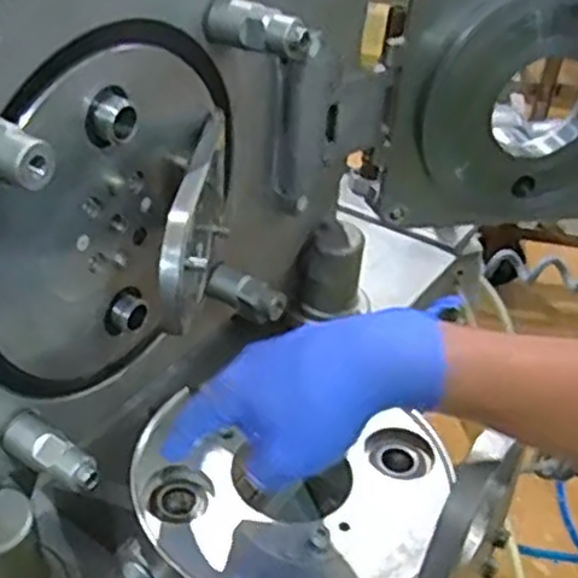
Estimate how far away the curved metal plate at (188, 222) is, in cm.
52.2
